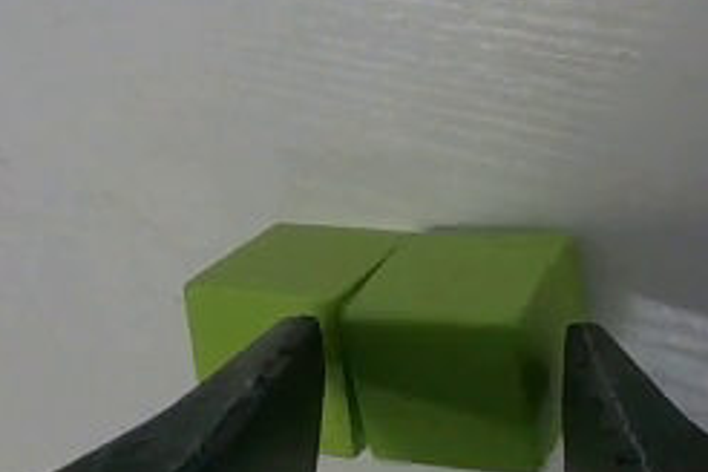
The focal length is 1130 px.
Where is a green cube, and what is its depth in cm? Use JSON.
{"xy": [453, 329], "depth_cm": 14.2}
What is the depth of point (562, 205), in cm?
16.0
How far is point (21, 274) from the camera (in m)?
0.205
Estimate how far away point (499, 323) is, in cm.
14.0
